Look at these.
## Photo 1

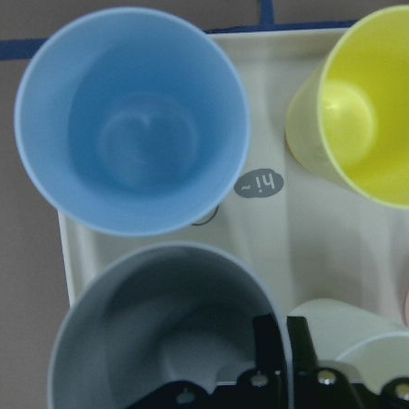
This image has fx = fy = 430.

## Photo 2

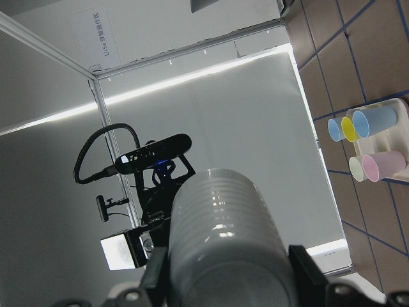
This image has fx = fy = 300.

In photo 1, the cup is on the left.
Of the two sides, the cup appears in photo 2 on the right.
